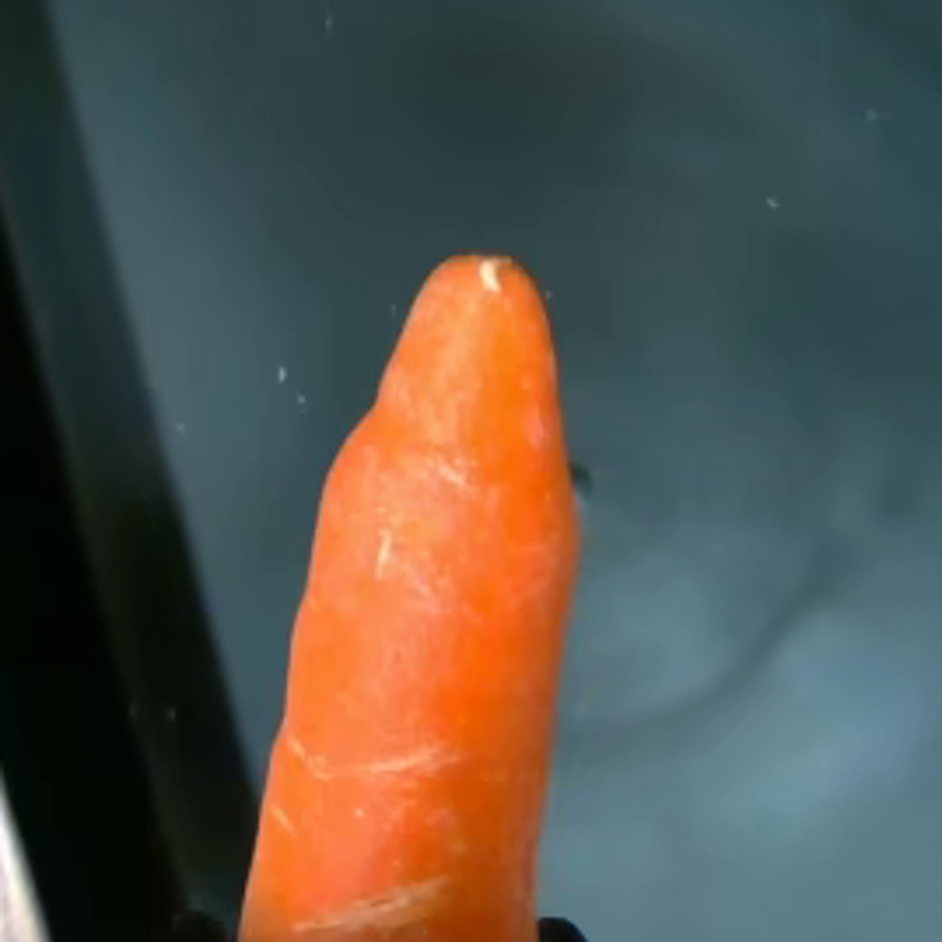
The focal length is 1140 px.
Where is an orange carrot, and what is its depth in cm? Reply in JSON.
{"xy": [390, 887], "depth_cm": 7.8}
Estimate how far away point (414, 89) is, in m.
0.190
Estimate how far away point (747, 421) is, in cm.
19.4
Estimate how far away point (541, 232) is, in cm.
19.2
